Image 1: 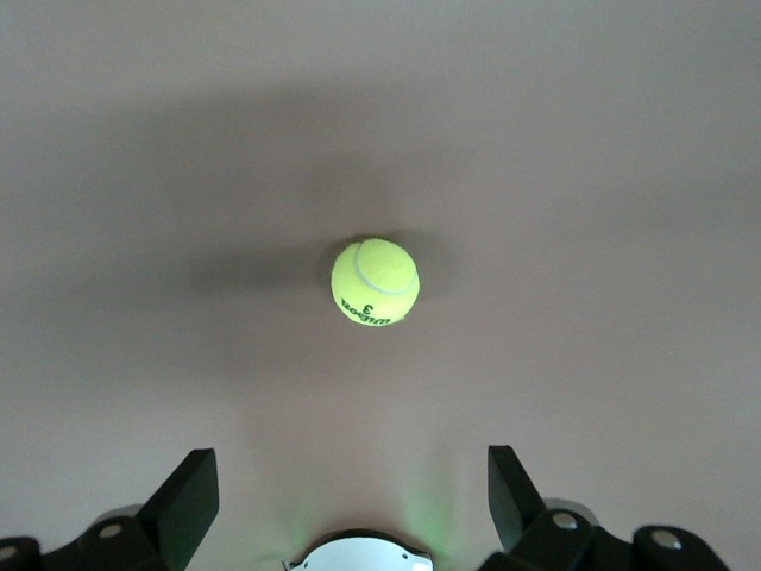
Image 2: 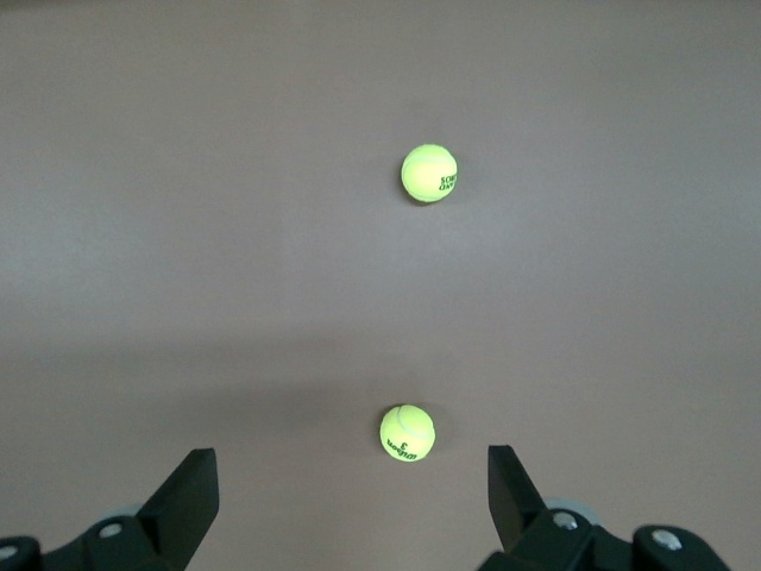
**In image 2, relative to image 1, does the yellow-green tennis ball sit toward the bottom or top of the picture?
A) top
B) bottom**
A

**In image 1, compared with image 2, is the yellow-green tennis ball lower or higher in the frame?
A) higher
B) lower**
B

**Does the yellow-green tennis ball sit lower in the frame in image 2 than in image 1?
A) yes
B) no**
B

